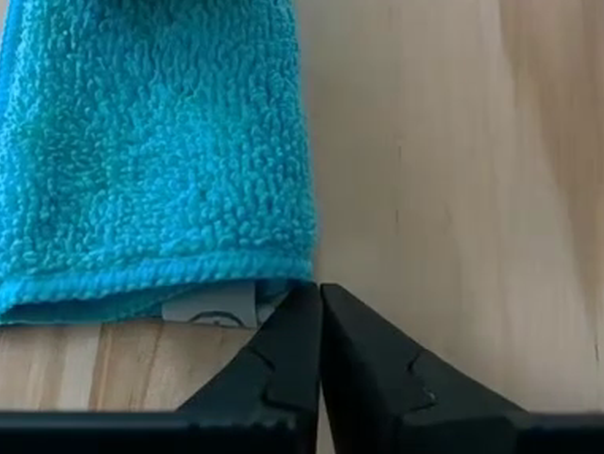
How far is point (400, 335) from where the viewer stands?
0.263 ft

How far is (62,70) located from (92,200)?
0.032 meters

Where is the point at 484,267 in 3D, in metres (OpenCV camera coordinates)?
(0.036, 0.008, 0.104)

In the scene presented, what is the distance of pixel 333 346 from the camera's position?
0.279ft

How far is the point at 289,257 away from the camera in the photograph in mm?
99

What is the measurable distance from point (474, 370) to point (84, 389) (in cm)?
7.7

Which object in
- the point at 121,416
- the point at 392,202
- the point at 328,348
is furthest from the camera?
the point at 392,202

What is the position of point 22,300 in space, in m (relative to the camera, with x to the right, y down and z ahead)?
(-0.055, 0.015, 0.099)

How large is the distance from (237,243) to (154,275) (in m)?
0.017

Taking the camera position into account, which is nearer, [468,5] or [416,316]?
[416,316]

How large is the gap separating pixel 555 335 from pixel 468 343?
0.65 inches

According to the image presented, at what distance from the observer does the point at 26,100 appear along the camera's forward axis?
0.357 feet

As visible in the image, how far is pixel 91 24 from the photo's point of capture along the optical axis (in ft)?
0.372

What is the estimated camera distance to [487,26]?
0.395 feet

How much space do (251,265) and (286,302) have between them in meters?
0.010

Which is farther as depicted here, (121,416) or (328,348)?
(328,348)

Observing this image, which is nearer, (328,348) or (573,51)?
(328,348)

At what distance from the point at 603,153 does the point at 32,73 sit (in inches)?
4.90

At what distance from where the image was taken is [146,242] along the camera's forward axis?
0.101m

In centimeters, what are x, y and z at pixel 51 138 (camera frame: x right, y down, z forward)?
(-5.4, -1.9, 10.7)

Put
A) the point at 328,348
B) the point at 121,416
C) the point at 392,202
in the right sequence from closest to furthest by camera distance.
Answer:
the point at 121,416 < the point at 328,348 < the point at 392,202

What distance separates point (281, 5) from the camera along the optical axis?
11.5 cm

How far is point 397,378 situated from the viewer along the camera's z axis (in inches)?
2.62
